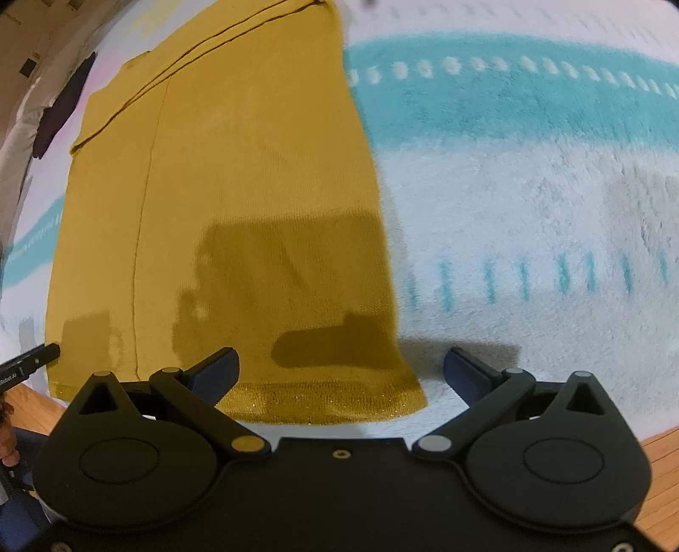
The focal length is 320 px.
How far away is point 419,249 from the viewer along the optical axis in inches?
5.96

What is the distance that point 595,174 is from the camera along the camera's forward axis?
127 mm

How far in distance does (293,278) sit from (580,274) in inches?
5.84

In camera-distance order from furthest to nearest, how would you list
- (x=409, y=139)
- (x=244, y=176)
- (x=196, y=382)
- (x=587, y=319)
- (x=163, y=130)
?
(x=163, y=130), (x=244, y=176), (x=409, y=139), (x=587, y=319), (x=196, y=382)

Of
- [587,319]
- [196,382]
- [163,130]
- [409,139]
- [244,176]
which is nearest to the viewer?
[196,382]

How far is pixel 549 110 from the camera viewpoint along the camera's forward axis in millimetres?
138

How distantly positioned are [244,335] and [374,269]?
0.077 meters

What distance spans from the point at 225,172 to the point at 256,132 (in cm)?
3.3

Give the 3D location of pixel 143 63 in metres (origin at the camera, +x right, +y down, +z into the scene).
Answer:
(-0.251, -0.282, 0.273)

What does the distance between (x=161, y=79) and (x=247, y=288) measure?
0.843ft

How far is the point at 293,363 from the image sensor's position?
15.6cm

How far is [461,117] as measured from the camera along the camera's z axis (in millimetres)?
150

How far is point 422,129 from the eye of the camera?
155 mm

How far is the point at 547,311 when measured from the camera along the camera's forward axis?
0.129 m

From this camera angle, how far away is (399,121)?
0.159m

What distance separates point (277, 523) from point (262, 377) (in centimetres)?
12.4

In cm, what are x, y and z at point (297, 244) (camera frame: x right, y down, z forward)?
(-2.2, -2.1, 16.4)

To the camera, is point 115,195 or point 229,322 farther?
point 115,195

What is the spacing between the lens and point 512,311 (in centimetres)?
13.4

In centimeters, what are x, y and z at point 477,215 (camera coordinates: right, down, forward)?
(6.8, -3.5, 14.6)

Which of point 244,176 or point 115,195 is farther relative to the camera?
point 115,195

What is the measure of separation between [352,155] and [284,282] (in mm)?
78
